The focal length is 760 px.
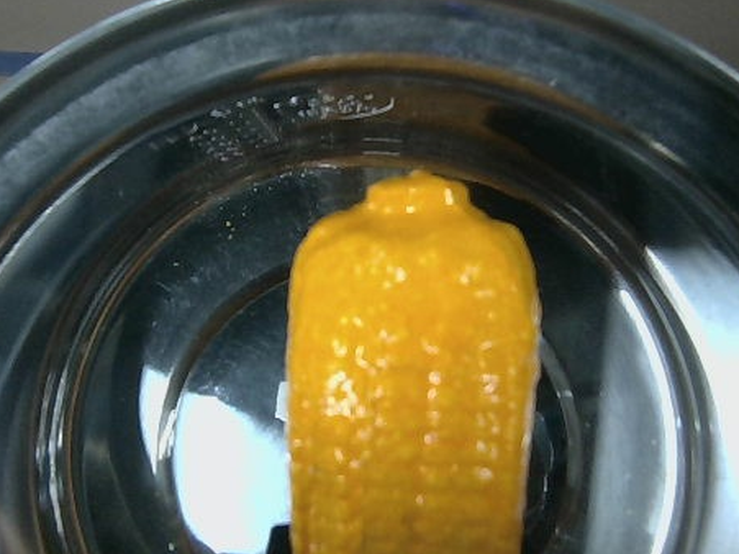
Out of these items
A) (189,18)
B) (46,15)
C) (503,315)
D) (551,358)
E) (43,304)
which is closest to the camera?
(503,315)

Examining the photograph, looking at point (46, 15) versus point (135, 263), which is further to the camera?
point (46, 15)

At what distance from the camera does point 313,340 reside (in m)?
0.124

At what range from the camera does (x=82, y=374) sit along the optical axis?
218 millimetres

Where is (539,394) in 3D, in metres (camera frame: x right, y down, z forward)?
(0.054, 0.037, 0.242)

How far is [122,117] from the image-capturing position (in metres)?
0.164

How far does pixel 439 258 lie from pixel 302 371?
0.097ft

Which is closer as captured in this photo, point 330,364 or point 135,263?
point 330,364

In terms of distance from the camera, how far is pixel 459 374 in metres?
0.121

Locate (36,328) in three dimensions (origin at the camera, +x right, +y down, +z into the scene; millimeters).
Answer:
(-86, 13, 192)

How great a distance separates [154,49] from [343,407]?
0.287 feet

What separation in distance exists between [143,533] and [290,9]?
166 mm

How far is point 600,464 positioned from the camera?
23.4 cm

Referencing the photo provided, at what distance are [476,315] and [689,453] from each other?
0.125 metres

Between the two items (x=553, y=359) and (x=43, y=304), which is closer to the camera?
(x=43, y=304)

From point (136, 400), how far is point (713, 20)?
23.7cm

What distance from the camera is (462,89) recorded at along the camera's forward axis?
17.4cm

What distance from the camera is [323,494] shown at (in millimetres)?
125

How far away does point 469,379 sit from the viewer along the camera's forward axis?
0.121 meters

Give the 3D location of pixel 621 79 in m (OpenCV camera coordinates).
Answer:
(0.053, -0.041, 0.161)

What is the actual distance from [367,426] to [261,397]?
0.129 m

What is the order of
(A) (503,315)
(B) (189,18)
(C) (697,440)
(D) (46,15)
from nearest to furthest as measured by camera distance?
(A) (503,315) < (B) (189,18) < (C) (697,440) < (D) (46,15)

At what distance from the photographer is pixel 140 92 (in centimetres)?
16.2
